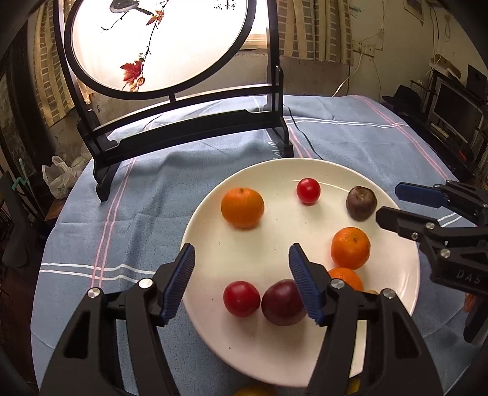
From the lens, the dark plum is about 121 mm away.
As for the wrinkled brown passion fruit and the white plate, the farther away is the wrinkled brown passion fruit.
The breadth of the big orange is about 46 mm.
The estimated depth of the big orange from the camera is 187 mm.
